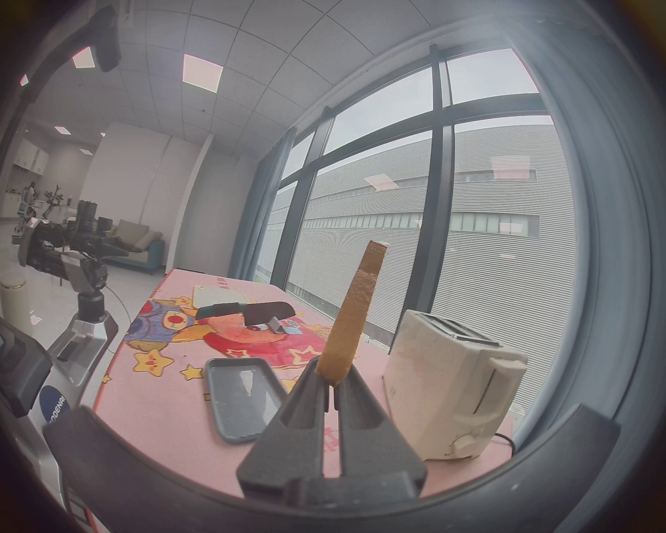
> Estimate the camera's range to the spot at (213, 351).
28.0 cm.
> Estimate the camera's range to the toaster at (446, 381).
14.9 cm.
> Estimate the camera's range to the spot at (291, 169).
238.1 cm.
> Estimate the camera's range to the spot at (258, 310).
45.3 cm.
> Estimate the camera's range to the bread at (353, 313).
7.5 cm.
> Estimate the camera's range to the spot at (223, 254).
333.3 cm.
